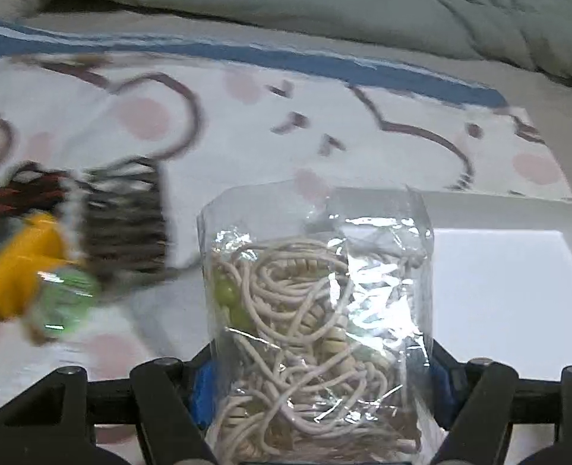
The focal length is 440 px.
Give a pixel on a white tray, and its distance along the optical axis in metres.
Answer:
(504, 281), 0.389 metres

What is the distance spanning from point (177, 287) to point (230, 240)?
0.18 m

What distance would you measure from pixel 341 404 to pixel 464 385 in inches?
1.41

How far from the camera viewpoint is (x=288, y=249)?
14.1 centimetres

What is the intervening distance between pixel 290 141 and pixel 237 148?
0.176 feet

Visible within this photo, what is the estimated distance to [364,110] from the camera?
0.47 metres

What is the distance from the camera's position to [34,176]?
310mm

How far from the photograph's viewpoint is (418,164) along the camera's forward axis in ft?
1.51

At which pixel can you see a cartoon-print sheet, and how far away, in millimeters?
[148, 114], 395 millimeters

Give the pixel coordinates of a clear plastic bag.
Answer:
[317, 316]

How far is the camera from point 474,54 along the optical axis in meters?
0.67

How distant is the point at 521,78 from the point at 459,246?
1.701ft

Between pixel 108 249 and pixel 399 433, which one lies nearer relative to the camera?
pixel 399 433

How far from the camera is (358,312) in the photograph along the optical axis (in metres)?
0.13

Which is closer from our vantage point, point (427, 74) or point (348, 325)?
point (348, 325)

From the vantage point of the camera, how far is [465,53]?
0.66 m

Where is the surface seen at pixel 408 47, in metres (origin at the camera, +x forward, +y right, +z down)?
(0.642, 0.190, -0.294)

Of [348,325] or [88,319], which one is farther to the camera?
[88,319]

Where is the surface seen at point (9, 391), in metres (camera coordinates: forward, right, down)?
(0.235, -0.182, 0.101)

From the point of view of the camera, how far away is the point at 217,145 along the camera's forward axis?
398mm
